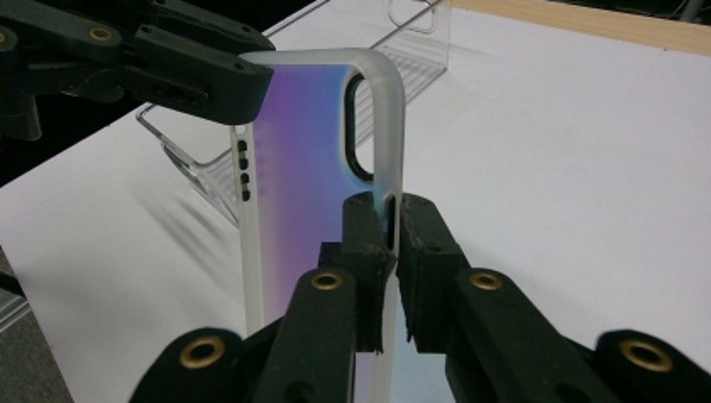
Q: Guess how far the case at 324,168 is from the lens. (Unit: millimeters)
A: 107 mm
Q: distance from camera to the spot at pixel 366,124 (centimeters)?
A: 32.5 cm
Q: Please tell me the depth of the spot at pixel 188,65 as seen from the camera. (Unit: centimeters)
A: 10.7 cm
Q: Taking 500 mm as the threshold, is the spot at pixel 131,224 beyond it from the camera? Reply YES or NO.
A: NO
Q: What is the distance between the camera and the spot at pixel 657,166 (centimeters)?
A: 24.9 cm
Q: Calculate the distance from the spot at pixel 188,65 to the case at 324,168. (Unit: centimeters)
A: 5.0 cm
